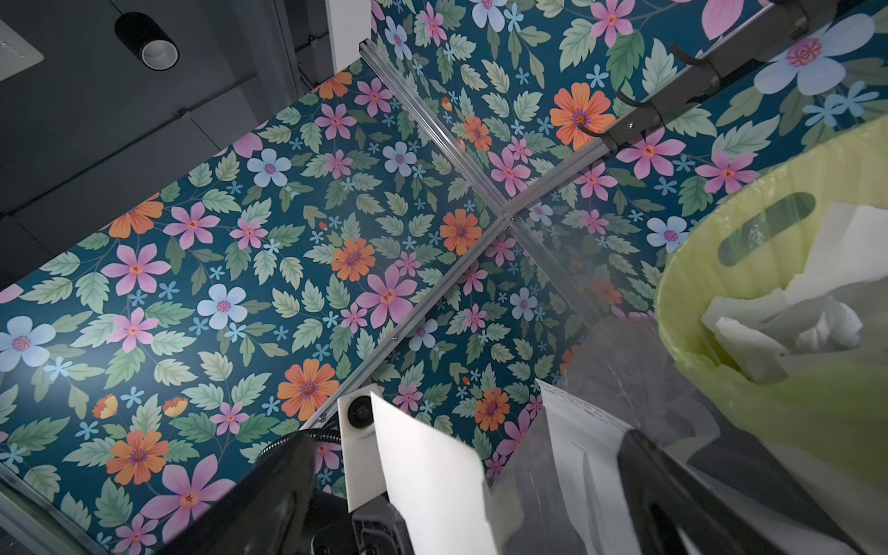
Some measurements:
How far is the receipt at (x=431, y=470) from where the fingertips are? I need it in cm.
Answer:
2.7
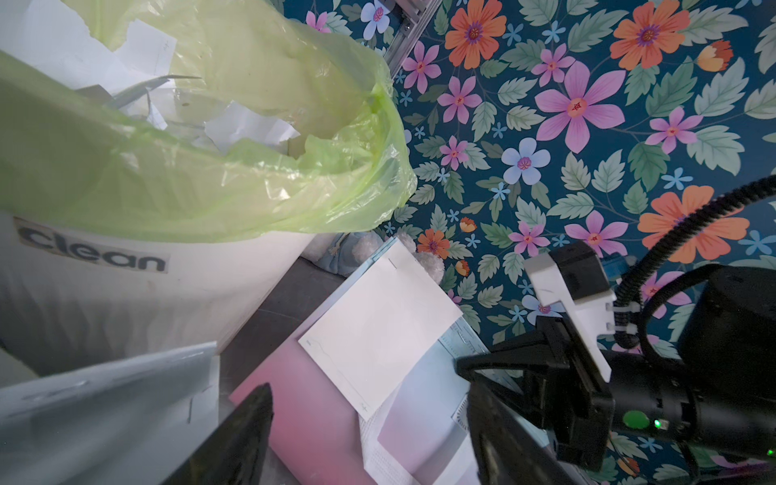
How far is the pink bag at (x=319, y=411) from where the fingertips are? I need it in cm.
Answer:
14.9
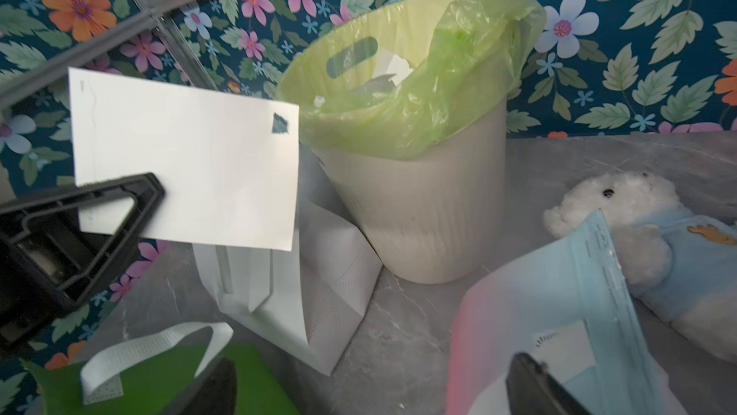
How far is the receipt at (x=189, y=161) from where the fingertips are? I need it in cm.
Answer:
15.0
